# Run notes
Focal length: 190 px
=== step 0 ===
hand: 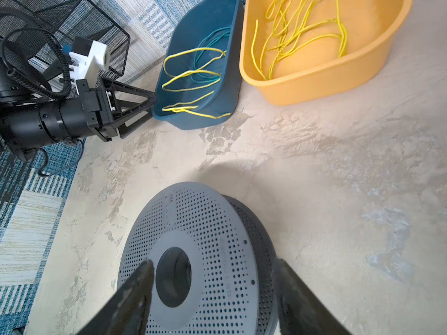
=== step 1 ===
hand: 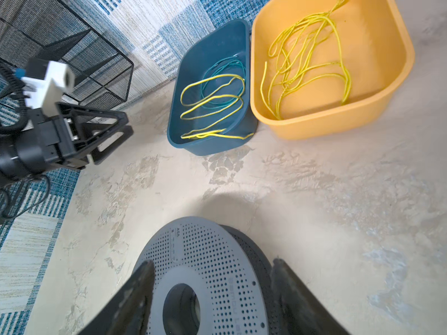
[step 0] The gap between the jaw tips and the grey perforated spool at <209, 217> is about 0.109 meters.
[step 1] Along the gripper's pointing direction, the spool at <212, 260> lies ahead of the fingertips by 0.081 meters.
